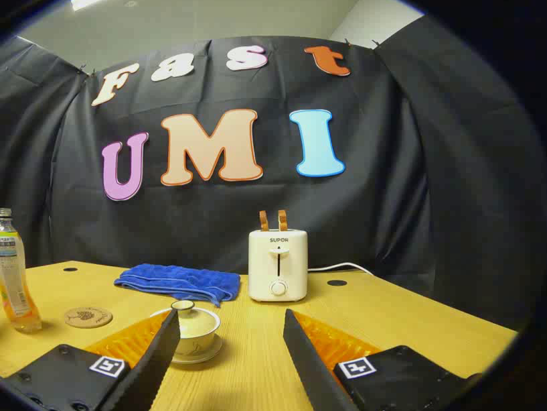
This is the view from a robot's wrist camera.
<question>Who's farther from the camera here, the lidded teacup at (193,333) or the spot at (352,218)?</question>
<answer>The spot at (352,218) is farther.</answer>
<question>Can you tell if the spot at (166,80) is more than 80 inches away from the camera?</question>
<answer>No.</answer>
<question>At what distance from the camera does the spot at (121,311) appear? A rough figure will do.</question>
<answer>12 inches or so.</answer>
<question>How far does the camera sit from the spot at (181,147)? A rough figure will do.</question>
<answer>About 30 inches.</answer>
